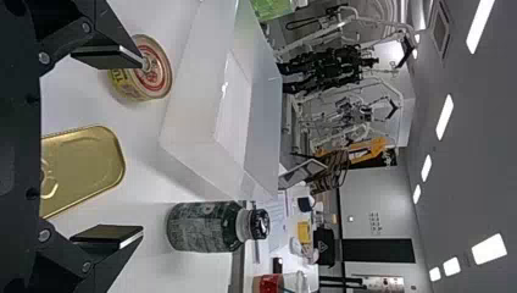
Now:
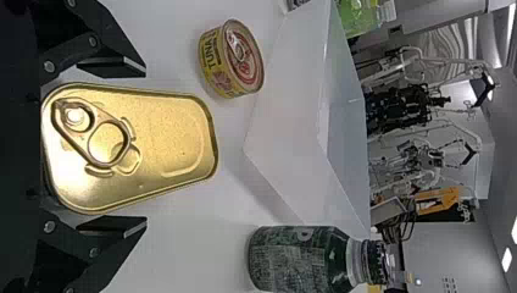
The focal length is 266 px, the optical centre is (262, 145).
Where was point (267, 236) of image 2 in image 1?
[181, 211]
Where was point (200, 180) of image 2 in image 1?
[108, 188]
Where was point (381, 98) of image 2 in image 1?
[319, 58]
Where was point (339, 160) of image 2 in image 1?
[257, 135]
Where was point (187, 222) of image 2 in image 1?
[108, 212]
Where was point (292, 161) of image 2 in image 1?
[199, 152]
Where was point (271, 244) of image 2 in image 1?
[183, 218]
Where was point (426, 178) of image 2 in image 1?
[359, 131]
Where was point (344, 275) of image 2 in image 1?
[233, 236]
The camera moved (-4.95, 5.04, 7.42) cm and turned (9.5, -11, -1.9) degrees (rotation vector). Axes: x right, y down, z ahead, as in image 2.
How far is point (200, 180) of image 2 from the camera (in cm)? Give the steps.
In image 1: (108, 188)
Lens distortion: small
Corrected for the turn = (108, 188) rotated by (-9.5, 11, 1.9) degrees = (164, 225)
Shift in y = 225 - 180 = 45 px
Pixels from centre = 225 - 145 = 80 px
Depth = (focal length * move down - pixels from centre * move ahead) / shift = (266 * 5.04 - 80 * 7.42) / 45 = (1340.64 - 593.6) / 45 = 747.04 / 45 = 16.6 cm
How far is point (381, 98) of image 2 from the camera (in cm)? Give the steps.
In image 1: (319, 58)
Lens distortion: small
Corrected for the turn = (319, 58) rotated by (-9.5, 11, 1.9) degrees = (374, 104)
Shift in x = 374 - 381 = -7 px, too small to triangulate
Depth by eye ~ 285.4 cm
